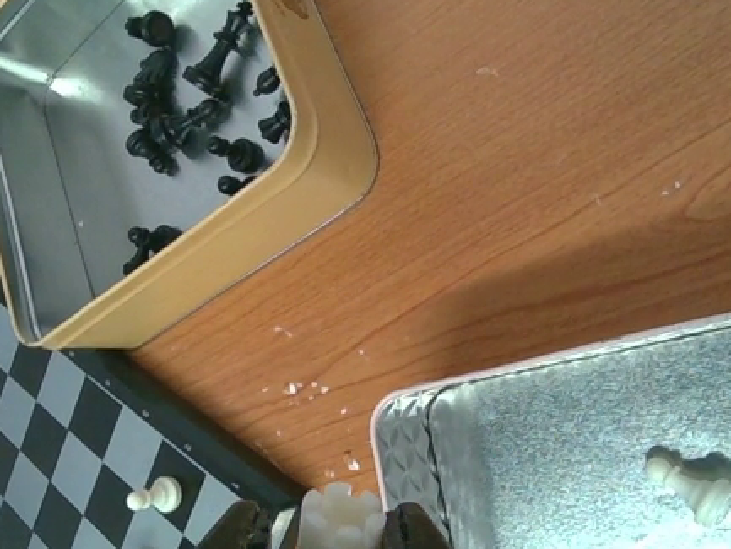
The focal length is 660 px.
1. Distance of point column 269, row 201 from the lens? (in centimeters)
24.8cm, roughly.
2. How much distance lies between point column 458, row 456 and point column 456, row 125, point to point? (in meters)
About 0.126m, straight-line.
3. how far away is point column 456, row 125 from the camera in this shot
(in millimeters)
Looks like 262mm.
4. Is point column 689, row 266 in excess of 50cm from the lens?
no
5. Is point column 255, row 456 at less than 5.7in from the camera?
no
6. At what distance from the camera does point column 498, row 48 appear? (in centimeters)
Close to 25.6cm.
